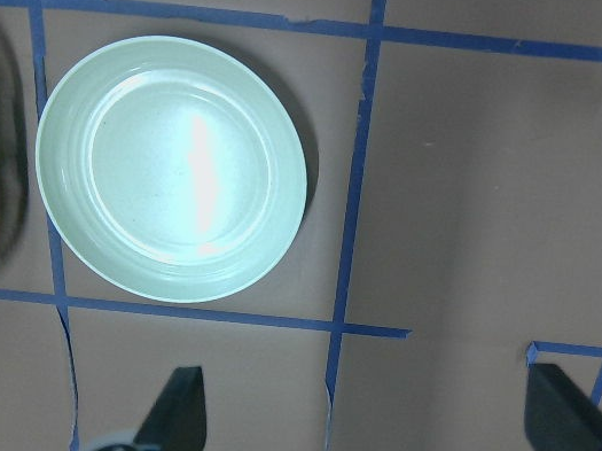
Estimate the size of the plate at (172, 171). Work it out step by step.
Physical size ≈ 19.4 cm
Edge pixels: (37, 168), (304, 168)
Apparent size = 304 − 37 = 267 px
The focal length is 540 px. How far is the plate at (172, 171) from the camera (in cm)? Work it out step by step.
Distance = focal length × physical size / apparent size = 540 × 19.4 / 267 = 39.2 cm
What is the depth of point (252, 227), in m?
0.414
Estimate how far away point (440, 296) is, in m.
0.445
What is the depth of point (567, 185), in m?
0.406
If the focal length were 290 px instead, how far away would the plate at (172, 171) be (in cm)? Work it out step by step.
Distance = focal length × physical size / apparent size = 290 × 19.4 / 267 = 21.1 cm
